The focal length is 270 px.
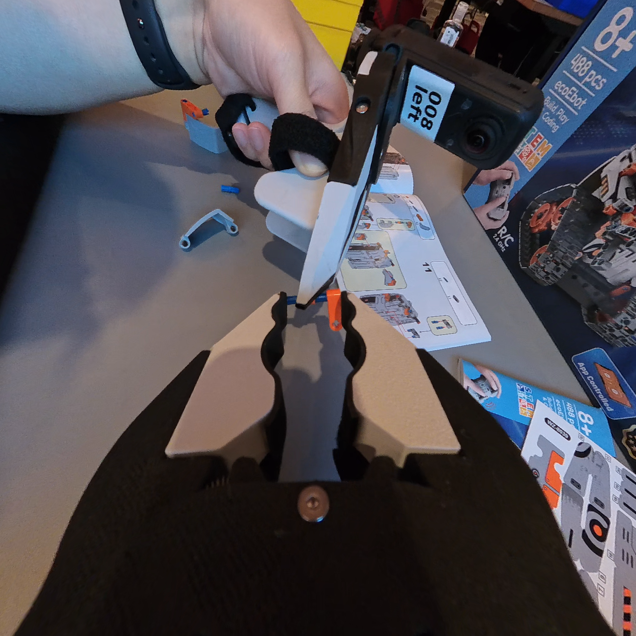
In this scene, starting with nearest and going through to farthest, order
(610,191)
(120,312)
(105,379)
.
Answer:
(105,379), (120,312), (610,191)

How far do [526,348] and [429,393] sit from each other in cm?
22.2

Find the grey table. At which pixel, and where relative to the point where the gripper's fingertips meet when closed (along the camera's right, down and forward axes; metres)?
(103, 309), offset (-0.139, 0.008, 0.022)

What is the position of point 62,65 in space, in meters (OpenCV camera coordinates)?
(-0.164, -0.162, 0.171)

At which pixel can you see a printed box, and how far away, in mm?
(585, 206), 215 mm

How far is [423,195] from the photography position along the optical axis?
0.318 m

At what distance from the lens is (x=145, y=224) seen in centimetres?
21.4

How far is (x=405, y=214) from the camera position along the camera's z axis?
0.924 ft

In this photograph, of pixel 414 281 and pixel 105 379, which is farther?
pixel 414 281

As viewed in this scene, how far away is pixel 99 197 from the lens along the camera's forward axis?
217 mm

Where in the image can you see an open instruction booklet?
[413, 275]

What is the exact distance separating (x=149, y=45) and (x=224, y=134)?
2.25 inches

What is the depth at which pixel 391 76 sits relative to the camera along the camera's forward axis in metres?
0.138

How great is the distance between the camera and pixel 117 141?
0.826 feet

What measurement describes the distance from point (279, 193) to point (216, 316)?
9.4cm

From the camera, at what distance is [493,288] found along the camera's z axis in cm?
26.6

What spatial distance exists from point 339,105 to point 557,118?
20.3cm

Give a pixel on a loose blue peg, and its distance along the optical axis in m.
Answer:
[230, 188], 0.247 m

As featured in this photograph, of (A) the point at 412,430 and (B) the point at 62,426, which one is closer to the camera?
(A) the point at 412,430

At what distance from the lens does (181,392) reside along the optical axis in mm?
78

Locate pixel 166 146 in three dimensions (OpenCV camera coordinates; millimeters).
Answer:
(-149, -169, 263)
